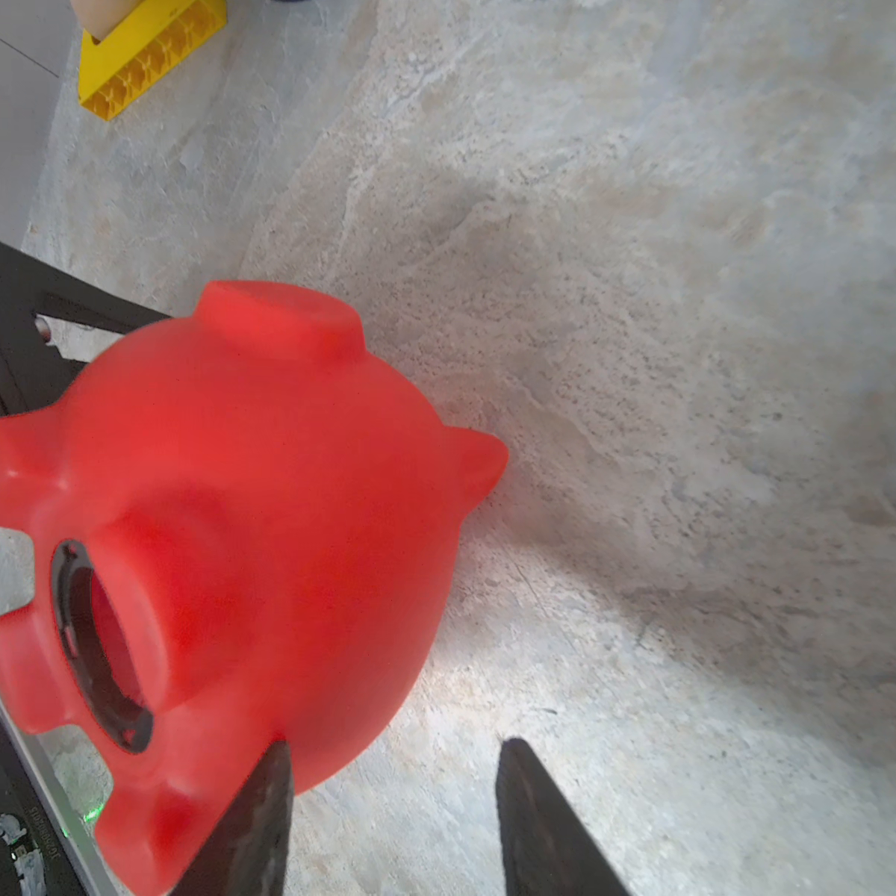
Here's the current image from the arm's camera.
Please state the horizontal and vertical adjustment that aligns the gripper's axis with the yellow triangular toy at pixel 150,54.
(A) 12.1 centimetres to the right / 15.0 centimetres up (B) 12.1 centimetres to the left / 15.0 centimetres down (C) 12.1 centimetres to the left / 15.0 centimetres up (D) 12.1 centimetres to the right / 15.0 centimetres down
(C)

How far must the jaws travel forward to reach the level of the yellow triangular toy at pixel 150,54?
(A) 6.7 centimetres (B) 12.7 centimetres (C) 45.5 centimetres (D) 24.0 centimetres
(D)

